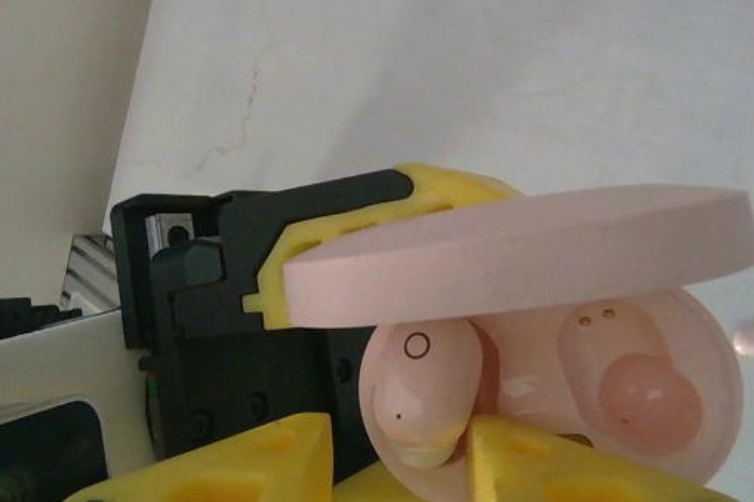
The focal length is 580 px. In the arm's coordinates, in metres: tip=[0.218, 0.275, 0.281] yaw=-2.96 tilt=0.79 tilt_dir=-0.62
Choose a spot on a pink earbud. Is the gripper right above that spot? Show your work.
Pink earbud: pixel (419, 403)
Going straight down, the gripper lands at: (399, 440)
Offset right in the picture ≈ 0.008 m
Offset up in the picture ≈ 0.008 m
Picture right, in the arm's axes = (cos(yaw), sin(yaw)) = (cos(-2.96), sin(-2.96)) = (-0.984, -0.181)
Picture up, in the arm's axes = (-sin(yaw), cos(yaw)) = (0.181, -0.984)
Move = offset right · picture right + offset up · picture up = 0.008 · (-0.984, -0.181) + 0.008 · (0.181, -0.984) = (-0.006, -0.009) m
New position = tip + move = (0.218, 0.275) + (-0.006, -0.009) = (0.212, 0.266) m
Length of the move = √((-0.006)² + (-0.009)²) = 0.011 m
Lined up (within 0.02 m)? 0.011 < 0.02, so yes
